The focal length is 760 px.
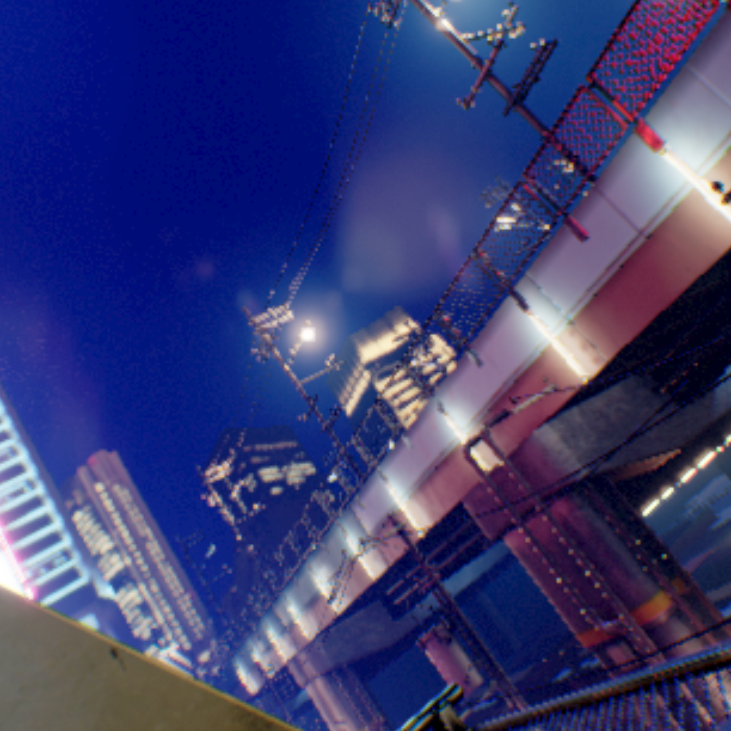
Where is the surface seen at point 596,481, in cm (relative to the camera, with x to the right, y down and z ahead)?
(530, 255, 1817)

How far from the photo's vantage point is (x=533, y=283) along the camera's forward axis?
16567mm

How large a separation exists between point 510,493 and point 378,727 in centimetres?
2106

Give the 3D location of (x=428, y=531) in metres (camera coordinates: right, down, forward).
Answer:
(2.10, 5.41, 26.51)

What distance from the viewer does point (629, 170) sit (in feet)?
44.6

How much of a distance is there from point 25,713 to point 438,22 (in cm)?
1722

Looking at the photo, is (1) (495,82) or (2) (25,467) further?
(2) (25,467)

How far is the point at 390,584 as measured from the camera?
1427 inches

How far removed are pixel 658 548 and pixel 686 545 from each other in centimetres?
4005

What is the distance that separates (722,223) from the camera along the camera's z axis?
12.7m

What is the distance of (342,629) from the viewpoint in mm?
36511

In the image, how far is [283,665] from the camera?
42.6 metres

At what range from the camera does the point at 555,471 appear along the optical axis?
17.6 meters

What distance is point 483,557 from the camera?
40.4 meters

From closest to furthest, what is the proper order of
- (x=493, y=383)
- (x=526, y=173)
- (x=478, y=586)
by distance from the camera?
1. (x=526, y=173)
2. (x=493, y=383)
3. (x=478, y=586)

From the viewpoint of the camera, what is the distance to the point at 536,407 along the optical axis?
719 inches

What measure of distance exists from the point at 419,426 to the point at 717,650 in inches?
786

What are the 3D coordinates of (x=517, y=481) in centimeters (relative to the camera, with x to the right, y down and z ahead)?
(351, 257, 1828)

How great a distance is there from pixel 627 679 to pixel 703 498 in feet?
246

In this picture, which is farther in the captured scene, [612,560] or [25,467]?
[25,467]

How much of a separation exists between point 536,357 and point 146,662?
54.8ft

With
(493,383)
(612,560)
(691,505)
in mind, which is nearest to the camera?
(612,560)

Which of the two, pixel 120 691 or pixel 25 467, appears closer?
pixel 120 691
